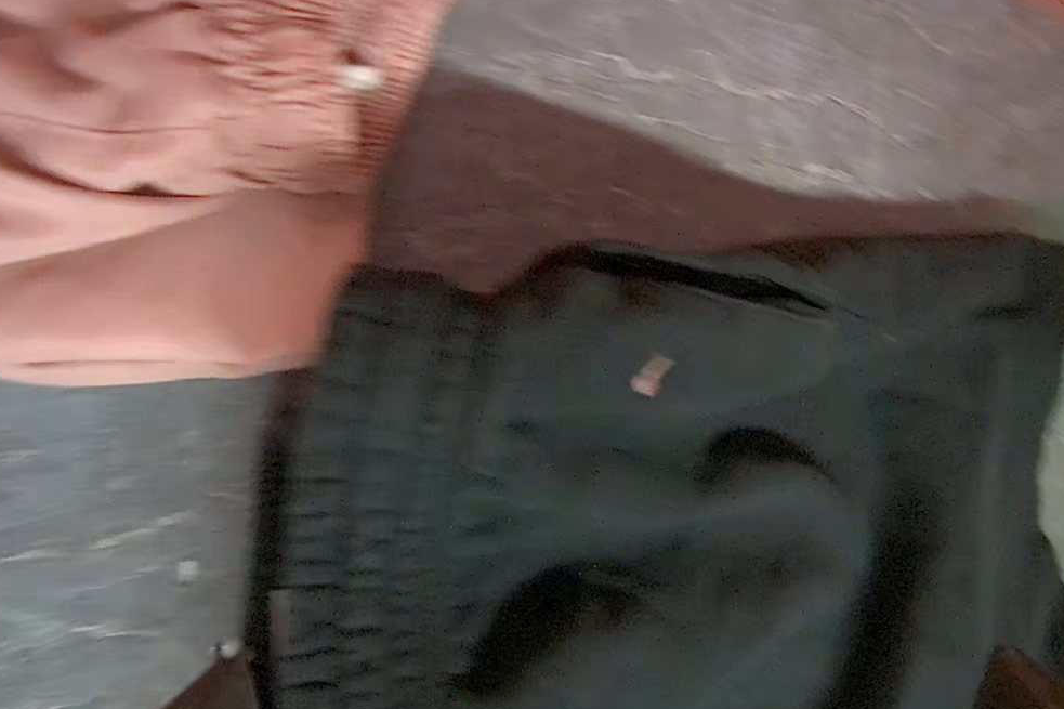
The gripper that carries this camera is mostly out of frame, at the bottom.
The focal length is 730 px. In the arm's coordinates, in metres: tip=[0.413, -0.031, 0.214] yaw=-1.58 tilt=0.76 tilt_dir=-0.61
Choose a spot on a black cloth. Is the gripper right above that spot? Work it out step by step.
Black cloth: at (643, 621)
Where the gripper would land: (385, 527)
Offset right in the image ≈ 0.097 m
Offset up in the image ≈ -0.043 m
Image right, in the arm's axes = (cos(yaw), sin(yaw)) = (cos(-1.58), sin(-1.58)) = (-0.009, -1.000)
Image up, in the arm's axes = (-sin(yaw), cos(yaw)) = (1.000, -0.009)
Move = offset right · image right + offset up · image up = 0.097 · (-0.009, -1.000) + (-0.043) · (1.000, -0.009) = (-0.044, -0.097) m
Goal = tip + move = (0.413, -0.031) + (-0.044, -0.097) = (0.369, -0.128) m
Distance to move = √((-0.044)² + (-0.097)²) = 0.107 m
Lined up (within 0.02 m)? 0.107 ≥ 0.02, so no
